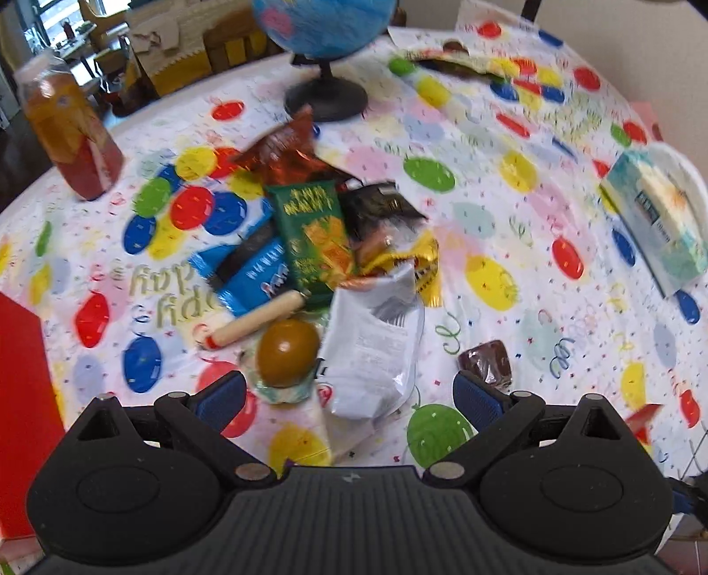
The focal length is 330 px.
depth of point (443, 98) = 321 mm
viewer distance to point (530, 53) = 361 mm
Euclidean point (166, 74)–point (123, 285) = 1693 mm
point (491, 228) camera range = 264 mm
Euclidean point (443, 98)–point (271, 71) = 237 mm
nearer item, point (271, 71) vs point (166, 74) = Point (271, 71)
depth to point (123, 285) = 235 mm
